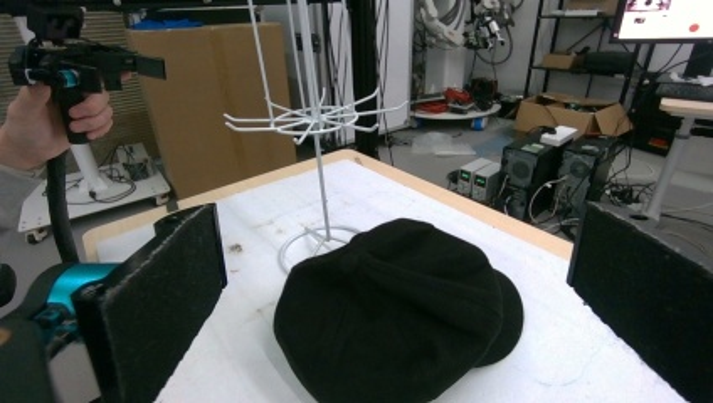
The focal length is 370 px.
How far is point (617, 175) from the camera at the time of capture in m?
2.067

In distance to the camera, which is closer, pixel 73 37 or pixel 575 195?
pixel 73 37

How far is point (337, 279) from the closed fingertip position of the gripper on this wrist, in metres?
0.244

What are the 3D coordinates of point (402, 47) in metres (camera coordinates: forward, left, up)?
(2.666, -0.339, 1.119)

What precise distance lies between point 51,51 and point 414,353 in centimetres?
46.7

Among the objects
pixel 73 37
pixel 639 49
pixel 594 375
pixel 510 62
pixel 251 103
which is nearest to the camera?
pixel 594 375

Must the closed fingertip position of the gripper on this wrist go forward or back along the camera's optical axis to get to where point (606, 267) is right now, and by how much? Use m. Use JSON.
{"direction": "back", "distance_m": 0.037}

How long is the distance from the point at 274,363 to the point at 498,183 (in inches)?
66.17

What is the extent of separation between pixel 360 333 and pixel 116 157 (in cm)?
253.1

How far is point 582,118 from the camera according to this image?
2.317m

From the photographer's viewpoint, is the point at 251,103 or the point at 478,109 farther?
the point at 478,109

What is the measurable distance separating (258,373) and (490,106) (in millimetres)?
3175

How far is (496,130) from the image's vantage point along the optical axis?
9.853 ft

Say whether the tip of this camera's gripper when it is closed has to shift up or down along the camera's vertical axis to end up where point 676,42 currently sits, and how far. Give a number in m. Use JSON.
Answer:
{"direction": "up", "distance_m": 0.604}

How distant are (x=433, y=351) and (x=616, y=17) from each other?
175.7 centimetres

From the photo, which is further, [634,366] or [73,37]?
[73,37]

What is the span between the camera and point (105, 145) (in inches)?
89.24

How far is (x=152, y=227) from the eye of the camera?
622 millimetres

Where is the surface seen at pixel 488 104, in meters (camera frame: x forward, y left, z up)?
(3.144, -1.138, 0.827)

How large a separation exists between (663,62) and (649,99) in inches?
12.65

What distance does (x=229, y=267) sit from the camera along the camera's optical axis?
1.669 ft

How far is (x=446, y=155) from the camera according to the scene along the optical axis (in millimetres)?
2579

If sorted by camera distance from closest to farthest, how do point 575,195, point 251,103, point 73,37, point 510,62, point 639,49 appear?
point 73,37 < point 575,195 < point 251,103 < point 639,49 < point 510,62

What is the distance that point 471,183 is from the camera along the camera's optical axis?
1.967m

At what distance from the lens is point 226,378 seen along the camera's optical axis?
1.159ft

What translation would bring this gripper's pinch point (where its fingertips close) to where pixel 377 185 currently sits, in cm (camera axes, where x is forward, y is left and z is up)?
(60.5, -3.3, 3.6)

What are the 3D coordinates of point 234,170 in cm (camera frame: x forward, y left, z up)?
(217.5, 72.4, 18.1)
